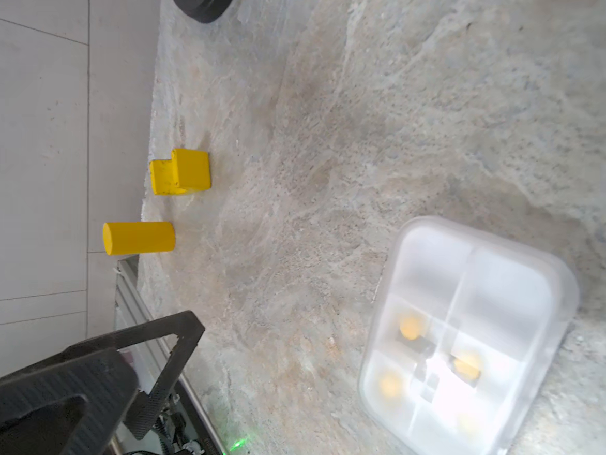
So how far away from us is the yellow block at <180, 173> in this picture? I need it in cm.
30.7

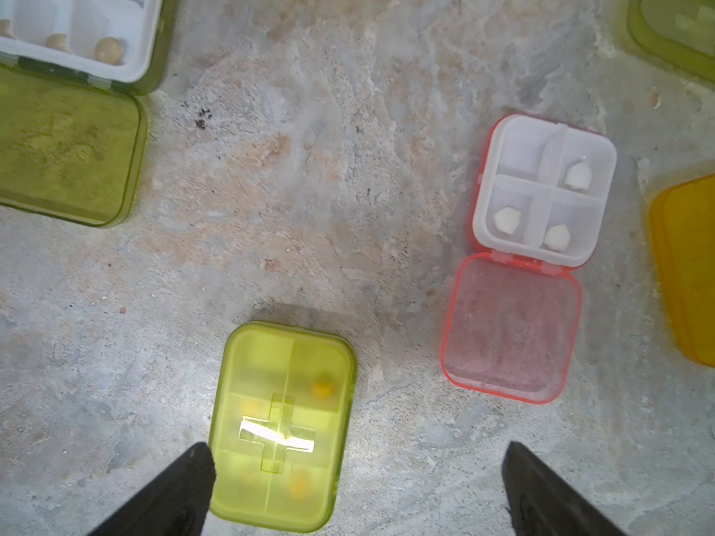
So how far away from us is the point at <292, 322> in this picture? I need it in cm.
17.4

